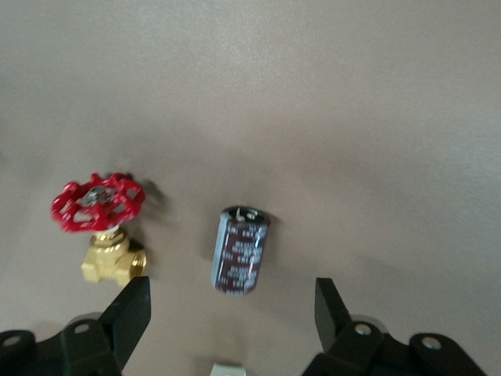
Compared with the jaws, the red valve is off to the left.
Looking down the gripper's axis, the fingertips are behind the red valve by 2.4 centimetres.
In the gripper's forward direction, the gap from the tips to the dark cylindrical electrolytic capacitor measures 2.4 centimetres.
